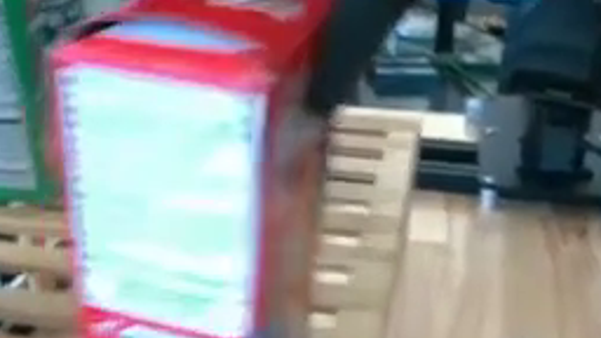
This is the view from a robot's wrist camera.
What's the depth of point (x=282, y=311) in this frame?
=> 7.2 inches.
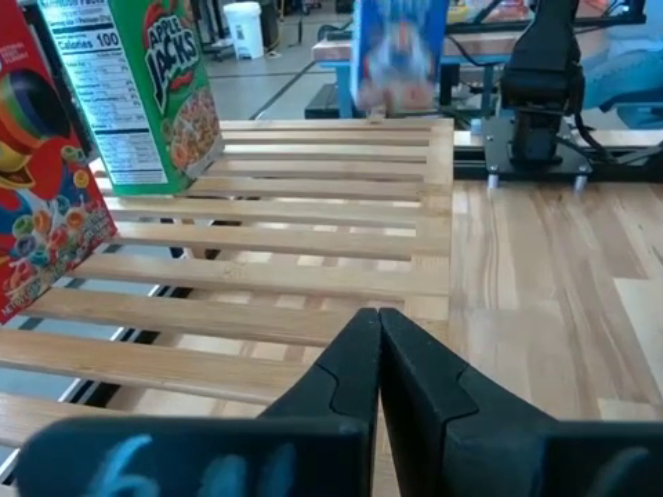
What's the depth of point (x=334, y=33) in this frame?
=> 63.9 inches.
